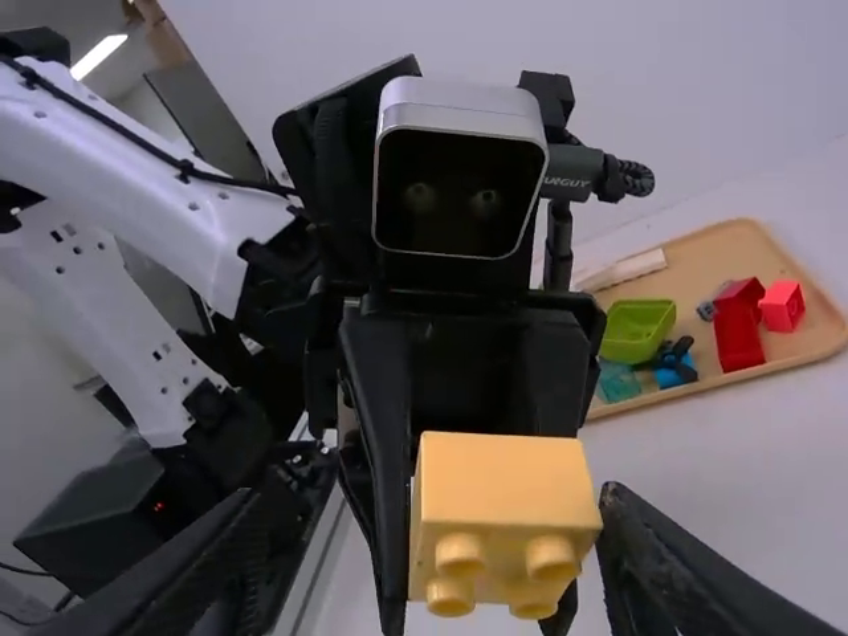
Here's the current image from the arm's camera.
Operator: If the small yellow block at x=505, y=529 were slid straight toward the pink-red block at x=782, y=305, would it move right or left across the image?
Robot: Right.
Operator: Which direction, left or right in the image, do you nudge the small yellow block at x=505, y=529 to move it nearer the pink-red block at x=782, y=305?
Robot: Right.
